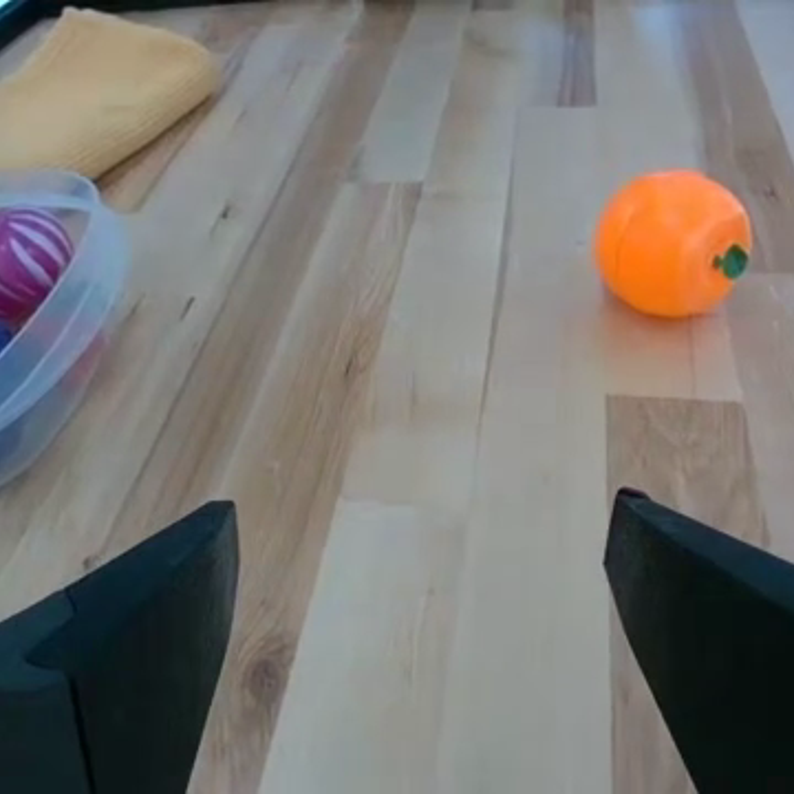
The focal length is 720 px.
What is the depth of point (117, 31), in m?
0.493
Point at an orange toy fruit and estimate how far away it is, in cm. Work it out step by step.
Pixel: (676, 223)
Edge pixels: (631, 305), (713, 182)
Span in pixels = sqrt((713 - 631)^2 + (305 - 182)^2) = 148 px
Physical span: about 5.3 cm
Distance from the camera = focal length * physical span / span in pixels = 720 * 5.3 / 148 = 25.8 cm
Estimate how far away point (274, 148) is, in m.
0.434
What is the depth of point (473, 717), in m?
0.196
